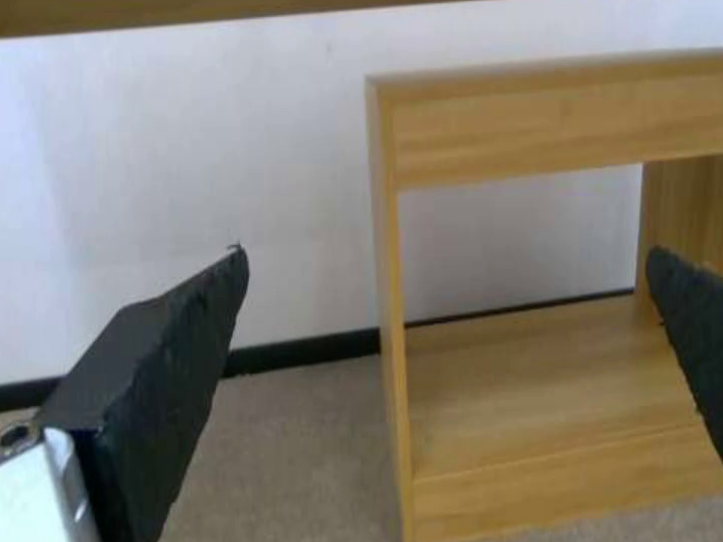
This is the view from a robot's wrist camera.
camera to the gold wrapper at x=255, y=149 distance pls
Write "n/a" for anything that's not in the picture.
n/a
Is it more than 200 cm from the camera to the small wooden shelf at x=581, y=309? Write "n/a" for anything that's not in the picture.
no
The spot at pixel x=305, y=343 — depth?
Measured from the camera, the spot at pixel x=305, y=343 is 113.4 cm away.
